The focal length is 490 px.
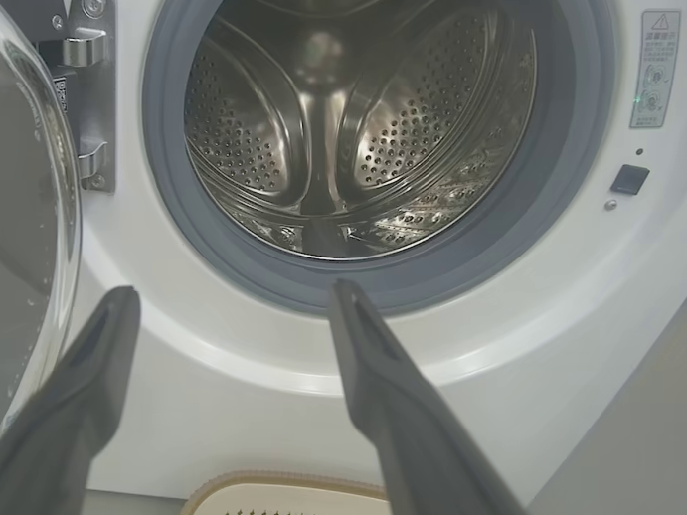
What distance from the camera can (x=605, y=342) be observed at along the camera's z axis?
0.480 metres

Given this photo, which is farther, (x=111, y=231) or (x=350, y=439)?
(x=350, y=439)

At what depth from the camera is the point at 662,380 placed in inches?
41.35

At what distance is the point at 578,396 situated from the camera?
1.688 ft

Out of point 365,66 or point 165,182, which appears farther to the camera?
point 365,66

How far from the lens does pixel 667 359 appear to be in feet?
3.638

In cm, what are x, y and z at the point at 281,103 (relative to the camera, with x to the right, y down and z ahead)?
(-8.7, -21.5, 67.8)

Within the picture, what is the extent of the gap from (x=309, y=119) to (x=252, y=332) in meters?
0.367

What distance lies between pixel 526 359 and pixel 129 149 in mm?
384

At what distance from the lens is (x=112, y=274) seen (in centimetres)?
37.8

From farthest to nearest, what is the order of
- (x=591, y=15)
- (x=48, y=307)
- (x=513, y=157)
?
(x=513, y=157), (x=591, y=15), (x=48, y=307)

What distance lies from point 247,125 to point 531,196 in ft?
1.352

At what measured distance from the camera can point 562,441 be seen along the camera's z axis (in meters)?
0.551

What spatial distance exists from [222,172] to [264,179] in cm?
6.7

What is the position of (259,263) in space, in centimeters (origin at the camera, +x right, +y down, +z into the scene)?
(-7.2, 0.6, 41.4)

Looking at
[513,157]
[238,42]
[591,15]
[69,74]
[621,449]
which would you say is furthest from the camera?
[621,449]

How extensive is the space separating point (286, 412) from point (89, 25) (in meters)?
0.368

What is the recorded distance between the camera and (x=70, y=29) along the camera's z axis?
28.1 cm

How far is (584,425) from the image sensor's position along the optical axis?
1.773 ft

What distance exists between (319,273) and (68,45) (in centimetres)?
27.3

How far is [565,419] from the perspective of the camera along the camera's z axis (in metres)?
0.531

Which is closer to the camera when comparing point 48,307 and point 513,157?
point 48,307

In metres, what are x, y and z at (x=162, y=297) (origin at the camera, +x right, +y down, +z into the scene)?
(-0.156, 0.035, 0.404)
